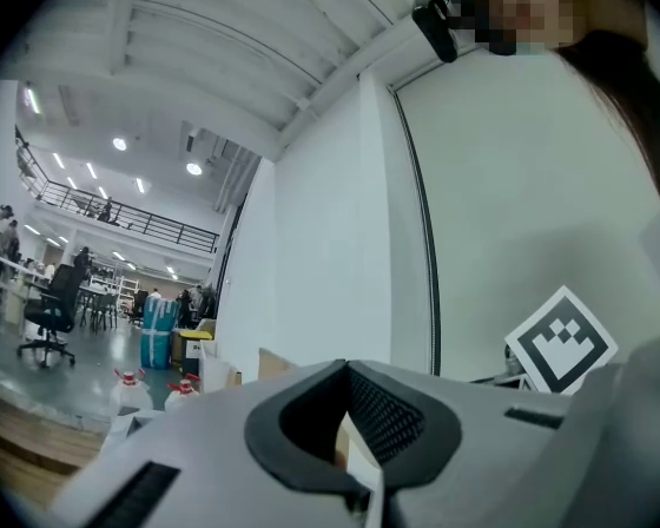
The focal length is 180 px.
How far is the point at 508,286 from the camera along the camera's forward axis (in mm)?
327

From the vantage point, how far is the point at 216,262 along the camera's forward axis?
5559 millimetres

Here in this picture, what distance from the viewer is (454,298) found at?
1.406 ft

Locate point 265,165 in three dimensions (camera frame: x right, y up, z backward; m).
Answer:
(-0.935, 1.417, -2.352)

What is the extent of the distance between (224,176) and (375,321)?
7.120 meters

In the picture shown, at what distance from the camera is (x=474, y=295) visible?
1.277 ft

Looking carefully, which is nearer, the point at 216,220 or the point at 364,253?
the point at 364,253

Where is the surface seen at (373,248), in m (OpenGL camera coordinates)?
(0.102, 0.039, -0.413)

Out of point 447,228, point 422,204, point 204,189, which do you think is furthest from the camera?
point 204,189

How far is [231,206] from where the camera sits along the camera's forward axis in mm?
6371

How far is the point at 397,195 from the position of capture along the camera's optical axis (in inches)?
18.56

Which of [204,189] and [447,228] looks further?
[204,189]

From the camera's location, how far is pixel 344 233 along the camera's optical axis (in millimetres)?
542

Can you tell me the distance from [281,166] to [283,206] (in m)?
0.727

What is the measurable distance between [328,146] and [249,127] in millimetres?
1152

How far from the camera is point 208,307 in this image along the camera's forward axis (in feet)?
13.137

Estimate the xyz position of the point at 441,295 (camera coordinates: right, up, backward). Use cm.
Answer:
(32.8, -9.0, -46.0)

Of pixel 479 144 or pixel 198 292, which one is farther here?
pixel 198 292

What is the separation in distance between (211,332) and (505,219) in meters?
3.200

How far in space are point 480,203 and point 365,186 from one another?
1.202ft

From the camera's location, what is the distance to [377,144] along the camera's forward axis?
1.668 ft

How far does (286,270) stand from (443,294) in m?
0.635

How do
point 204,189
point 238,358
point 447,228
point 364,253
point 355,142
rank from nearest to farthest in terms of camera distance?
point 364,253 < point 447,228 < point 355,142 < point 238,358 < point 204,189
